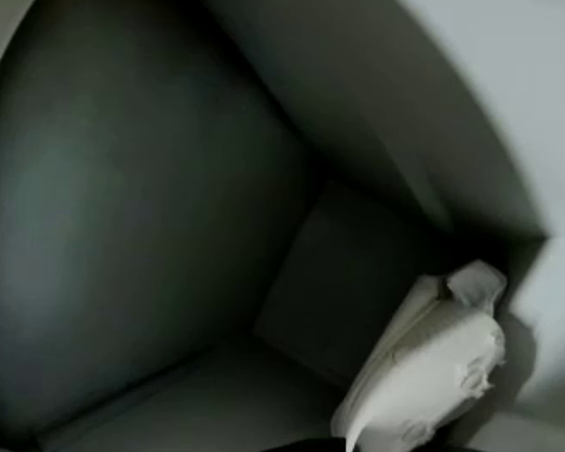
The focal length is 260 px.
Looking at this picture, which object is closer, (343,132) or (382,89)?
(382,89)

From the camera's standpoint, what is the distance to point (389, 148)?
18.0 centimetres

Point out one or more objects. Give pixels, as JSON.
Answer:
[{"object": "open locker", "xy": [113, 213]}]

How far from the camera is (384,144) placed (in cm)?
18.1

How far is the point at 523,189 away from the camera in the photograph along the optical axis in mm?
106

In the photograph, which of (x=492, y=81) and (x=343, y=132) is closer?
(x=492, y=81)

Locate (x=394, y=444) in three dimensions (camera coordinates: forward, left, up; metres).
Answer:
(0.071, -0.039, -0.085)

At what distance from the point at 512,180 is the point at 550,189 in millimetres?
22

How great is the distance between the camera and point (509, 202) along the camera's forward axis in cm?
12.4

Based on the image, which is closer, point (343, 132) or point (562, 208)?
point (562, 208)

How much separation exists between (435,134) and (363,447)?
16.4 centimetres

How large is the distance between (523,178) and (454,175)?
0.05 metres

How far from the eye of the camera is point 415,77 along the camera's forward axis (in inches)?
4.14

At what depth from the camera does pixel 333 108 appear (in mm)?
185

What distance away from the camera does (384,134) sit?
0.17 m

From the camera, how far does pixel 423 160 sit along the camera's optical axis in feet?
0.53

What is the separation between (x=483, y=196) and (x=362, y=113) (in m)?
0.10

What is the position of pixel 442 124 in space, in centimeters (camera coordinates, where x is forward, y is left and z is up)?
(11.8, -7.6, 5.7)
